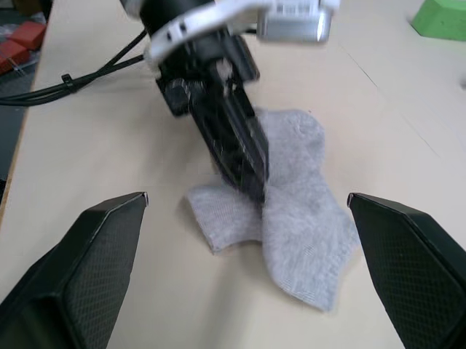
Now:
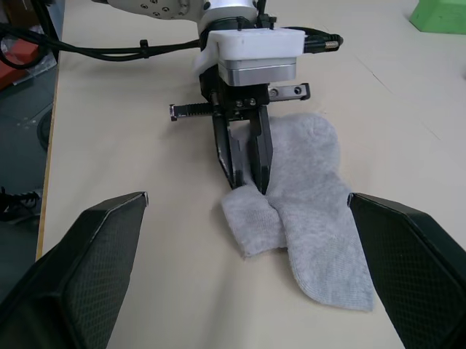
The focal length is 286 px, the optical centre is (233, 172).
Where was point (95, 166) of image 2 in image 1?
[65, 154]
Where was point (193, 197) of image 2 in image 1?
[162, 190]
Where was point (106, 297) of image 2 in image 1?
on the gripper
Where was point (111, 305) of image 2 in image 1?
on the gripper
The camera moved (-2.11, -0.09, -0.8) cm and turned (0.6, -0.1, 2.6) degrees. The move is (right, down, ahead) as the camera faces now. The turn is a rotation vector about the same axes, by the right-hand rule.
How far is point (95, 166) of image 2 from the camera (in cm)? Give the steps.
Match in image 1: (65, 154)
Lens distortion: small
Without the rotation = (65, 154) rotated by (-0.6, 0.1, -2.6) degrees = (65, 165)
Parallax in x = 65 - 95 = -30 px
Pixels from centre = 65 - 233 = -168 px
Depth = (focal length * move right - pixels from centre * move ahead) / parallax = (286 * (-2.11) - (-168) * (-0.8)) / (-30) = (-603.46 - 134.4) / (-30) = -737.86 / (-30) = 24.6 cm
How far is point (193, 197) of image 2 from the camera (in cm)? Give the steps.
Match in image 1: (162, 190)
Lens distortion: small
Without the rotation = (162, 190) rotated by (-0.6, 0.1, -2.6) degrees = (163, 196)
Parallax in x = 163 - 193 = -30 px
Pixels from centre = 163 - 233 = -70 px
Depth = (focal length * move right - pixels from centre * move ahead) / parallax = (286 * (-2.11) - (-70) * (-0.8)) / (-30) = (-603.46 - 56) / (-30) = -659.46 / (-30) = 22.0 cm
